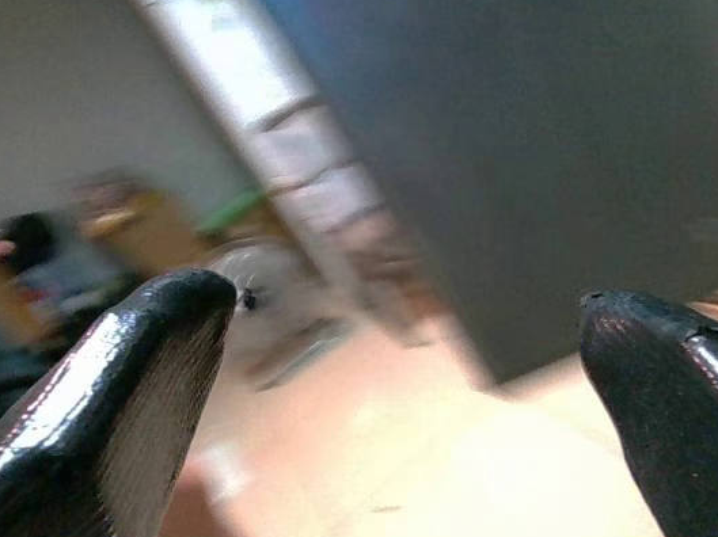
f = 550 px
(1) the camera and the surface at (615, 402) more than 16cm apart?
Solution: Nope
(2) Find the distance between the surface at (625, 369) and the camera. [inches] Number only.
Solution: 3.4
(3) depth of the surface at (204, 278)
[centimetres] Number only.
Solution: 9.2
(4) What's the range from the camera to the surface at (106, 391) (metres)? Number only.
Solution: 0.064
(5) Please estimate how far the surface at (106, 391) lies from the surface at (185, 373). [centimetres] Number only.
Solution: 2.0
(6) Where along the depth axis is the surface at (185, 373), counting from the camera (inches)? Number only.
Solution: 3.3
